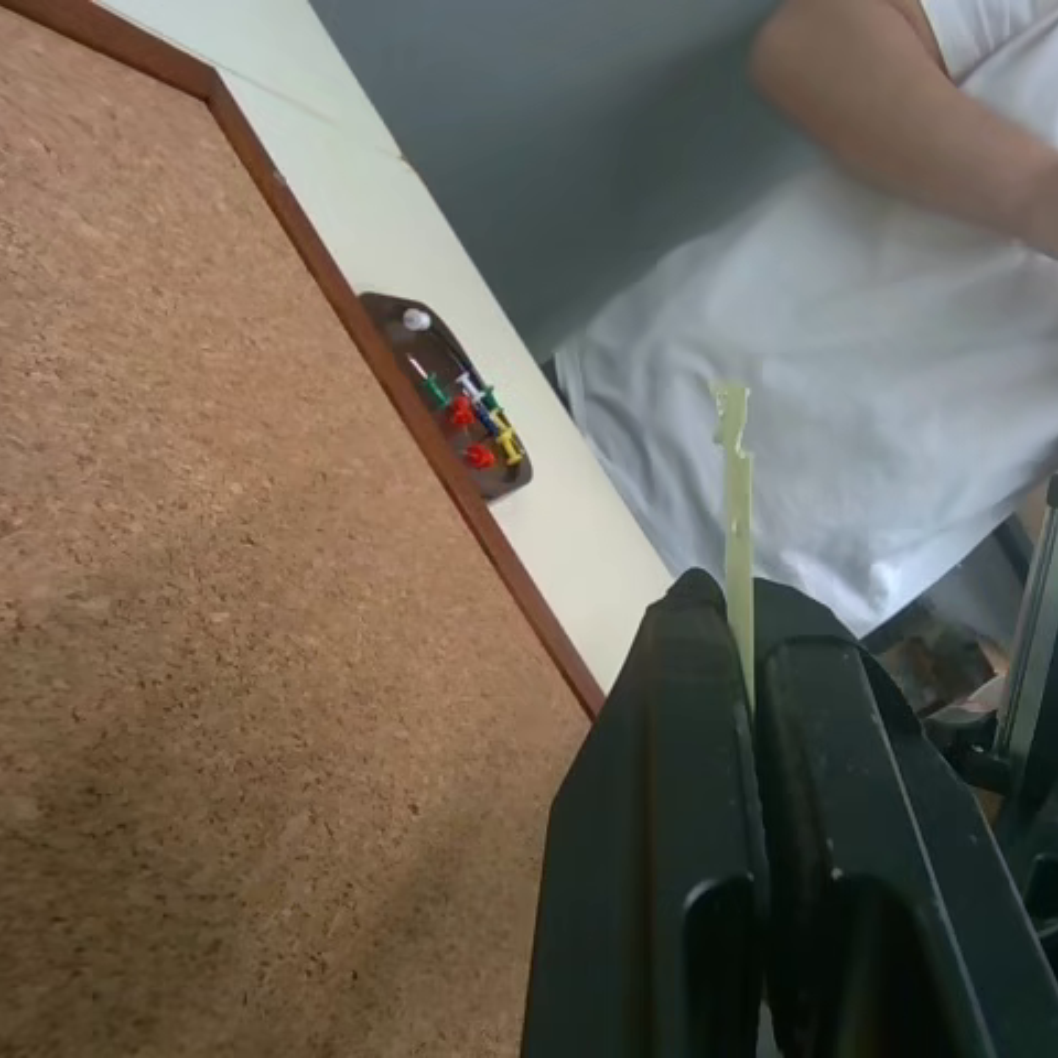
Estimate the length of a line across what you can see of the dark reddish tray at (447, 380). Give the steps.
Real size ~ 9.1 cm
Endpoints: (392, 295), (516, 485)
Size in the image = sqrt((516 - 392)**2 + (485 - 295)**2) = 227 px
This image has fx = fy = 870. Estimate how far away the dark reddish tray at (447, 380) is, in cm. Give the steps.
Depth = focal length * real size / size in the image = 870 * 9.1 / 227 = 34.9 cm
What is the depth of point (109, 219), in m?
0.195
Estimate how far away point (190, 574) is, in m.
0.159
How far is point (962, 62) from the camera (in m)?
0.594
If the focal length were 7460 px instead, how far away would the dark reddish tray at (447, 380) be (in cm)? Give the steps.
Depth = focal length * real size / size in the image = 7460 * 9.1 / 227 = 299.1 cm
